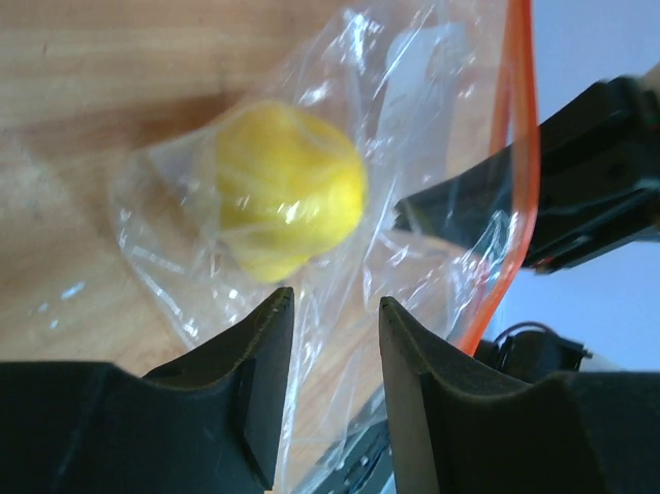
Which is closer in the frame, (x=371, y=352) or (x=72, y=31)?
(x=72, y=31)

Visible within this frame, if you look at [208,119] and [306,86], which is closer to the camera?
[208,119]

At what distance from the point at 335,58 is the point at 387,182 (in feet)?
0.317

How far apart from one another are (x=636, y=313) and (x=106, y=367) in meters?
0.773

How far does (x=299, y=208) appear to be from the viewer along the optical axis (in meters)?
0.157

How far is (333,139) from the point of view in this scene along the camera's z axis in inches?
6.84

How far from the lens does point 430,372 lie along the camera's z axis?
2.99 inches

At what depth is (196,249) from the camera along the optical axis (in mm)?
195

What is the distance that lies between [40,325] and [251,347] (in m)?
0.103

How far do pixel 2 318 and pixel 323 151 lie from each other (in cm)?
12.9

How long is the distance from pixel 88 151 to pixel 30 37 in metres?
0.038

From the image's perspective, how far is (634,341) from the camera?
628 millimetres

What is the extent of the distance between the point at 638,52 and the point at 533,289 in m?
0.393

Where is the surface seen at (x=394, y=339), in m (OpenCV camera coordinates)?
(0.017, 0.025, 0.106)

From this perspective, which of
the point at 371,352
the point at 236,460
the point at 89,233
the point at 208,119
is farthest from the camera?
the point at 371,352

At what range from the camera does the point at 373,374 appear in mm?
370

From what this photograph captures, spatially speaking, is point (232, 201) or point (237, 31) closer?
point (232, 201)

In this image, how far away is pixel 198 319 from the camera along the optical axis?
0.202m

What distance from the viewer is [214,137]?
156mm

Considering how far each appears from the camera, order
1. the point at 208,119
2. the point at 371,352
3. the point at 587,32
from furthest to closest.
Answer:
1. the point at 587,32
2. the point at 371,352
3. the point at 208,119

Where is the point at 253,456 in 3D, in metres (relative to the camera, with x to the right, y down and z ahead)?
(-0.016, 0.044, 0.084)

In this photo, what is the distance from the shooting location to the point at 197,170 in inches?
6.12

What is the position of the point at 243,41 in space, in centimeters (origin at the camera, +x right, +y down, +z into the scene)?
(-4.2, -10.1, 19.8)
